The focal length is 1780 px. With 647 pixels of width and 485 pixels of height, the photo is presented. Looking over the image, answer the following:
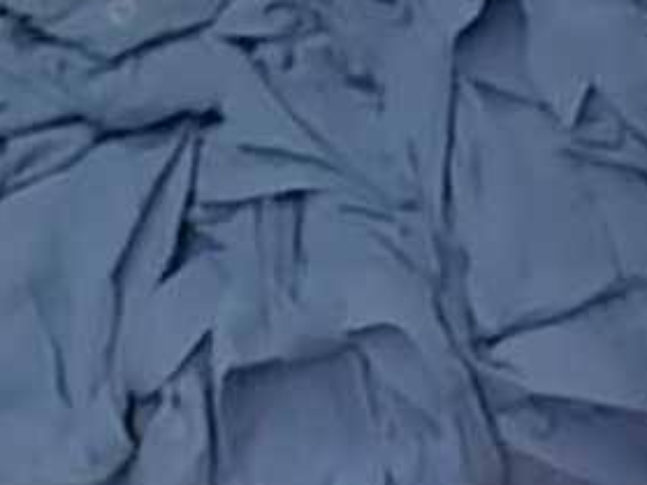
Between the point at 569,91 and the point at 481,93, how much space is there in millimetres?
25

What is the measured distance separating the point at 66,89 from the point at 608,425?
0.645ft

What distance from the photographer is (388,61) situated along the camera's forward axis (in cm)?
53.4

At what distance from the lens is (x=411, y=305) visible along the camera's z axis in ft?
1.693

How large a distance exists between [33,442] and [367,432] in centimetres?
9.9

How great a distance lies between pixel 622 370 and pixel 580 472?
3.6 centimetres

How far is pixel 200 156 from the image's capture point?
55.5 centimetres

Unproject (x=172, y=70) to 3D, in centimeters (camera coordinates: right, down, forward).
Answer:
(-4.7, -5.3, 55.3)

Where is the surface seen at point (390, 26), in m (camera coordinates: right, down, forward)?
(0.020, -0.065, 0.533)

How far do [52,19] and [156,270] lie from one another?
8.7 cm

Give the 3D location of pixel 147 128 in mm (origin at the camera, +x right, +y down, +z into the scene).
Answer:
(-55, -36, 560)

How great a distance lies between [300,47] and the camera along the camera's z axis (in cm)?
54.2

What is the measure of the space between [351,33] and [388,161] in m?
0.044

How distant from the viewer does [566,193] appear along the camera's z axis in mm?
515

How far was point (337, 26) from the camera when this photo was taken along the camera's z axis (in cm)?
54.8

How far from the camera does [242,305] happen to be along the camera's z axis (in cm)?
52.2

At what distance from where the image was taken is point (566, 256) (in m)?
0.514

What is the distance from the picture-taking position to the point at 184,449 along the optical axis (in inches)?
20.85
